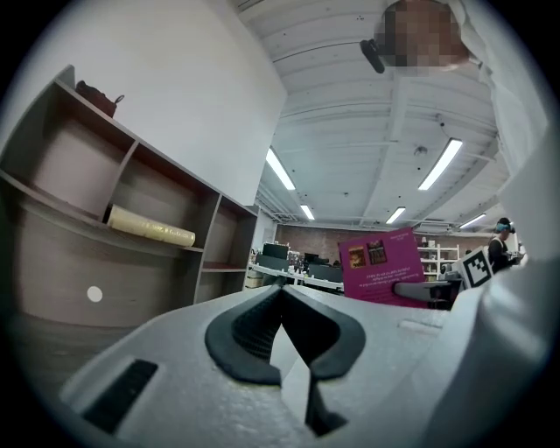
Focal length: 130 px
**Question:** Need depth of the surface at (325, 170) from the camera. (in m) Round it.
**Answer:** 2.51

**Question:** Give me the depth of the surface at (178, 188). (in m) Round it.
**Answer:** 0.42

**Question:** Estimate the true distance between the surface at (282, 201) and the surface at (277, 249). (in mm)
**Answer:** 1952

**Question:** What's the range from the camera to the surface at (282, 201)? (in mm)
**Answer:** 4319

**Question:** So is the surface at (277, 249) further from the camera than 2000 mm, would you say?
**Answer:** Yes.

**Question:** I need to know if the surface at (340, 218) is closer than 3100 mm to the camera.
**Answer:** No.

